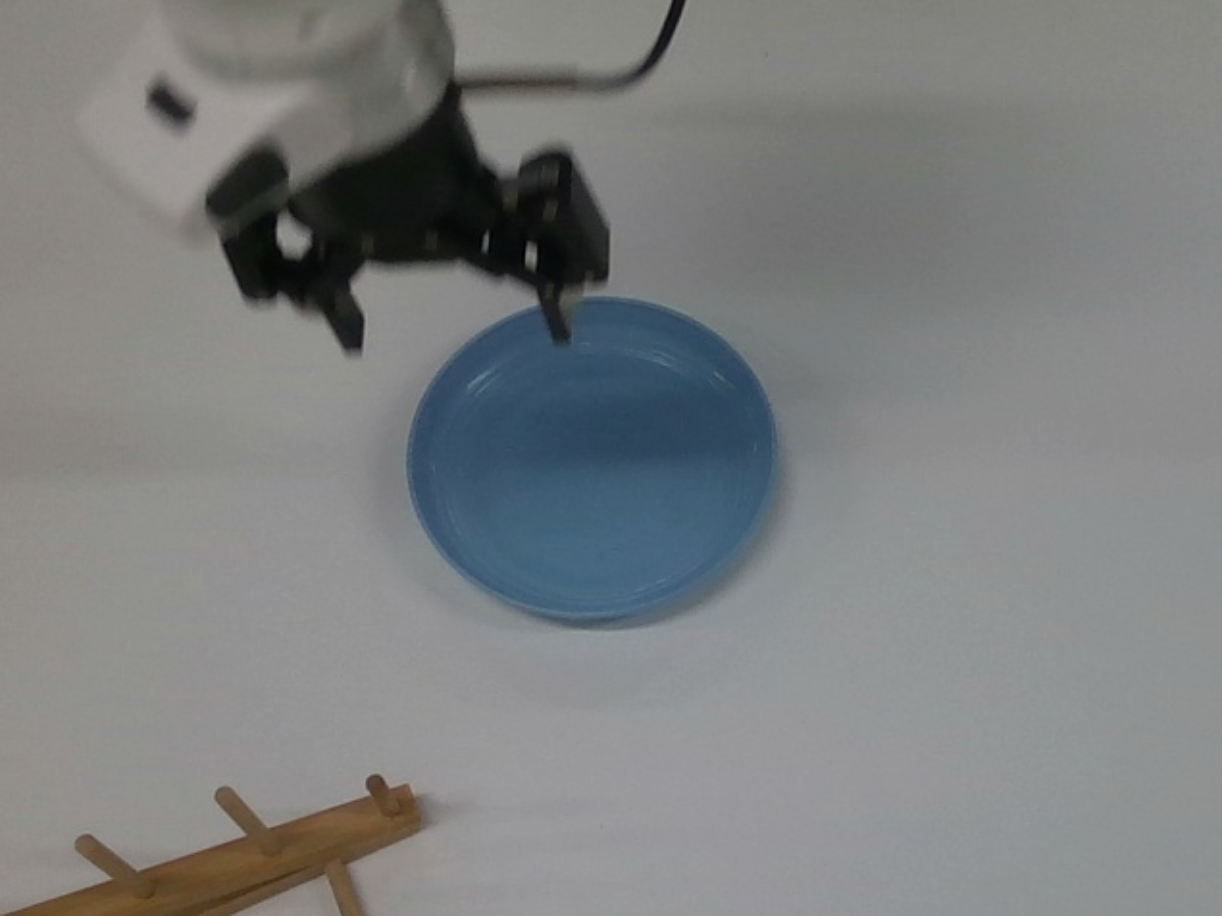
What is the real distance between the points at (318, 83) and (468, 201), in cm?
11.2
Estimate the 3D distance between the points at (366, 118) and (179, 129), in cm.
6.0
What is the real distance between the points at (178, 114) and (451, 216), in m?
0.129
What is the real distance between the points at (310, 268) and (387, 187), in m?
0.118
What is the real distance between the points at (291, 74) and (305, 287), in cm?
17.3
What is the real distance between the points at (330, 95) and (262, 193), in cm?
4.2
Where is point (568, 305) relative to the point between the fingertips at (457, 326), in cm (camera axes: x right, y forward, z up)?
5.3, -2.5, 0.5
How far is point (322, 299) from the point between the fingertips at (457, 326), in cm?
6.4
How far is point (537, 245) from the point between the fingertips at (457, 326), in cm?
6.5
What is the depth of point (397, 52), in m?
0.567
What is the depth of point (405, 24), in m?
0.564
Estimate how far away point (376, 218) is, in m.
0.633
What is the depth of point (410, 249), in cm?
69.3
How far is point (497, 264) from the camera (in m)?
0.694
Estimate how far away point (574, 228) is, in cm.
68.0
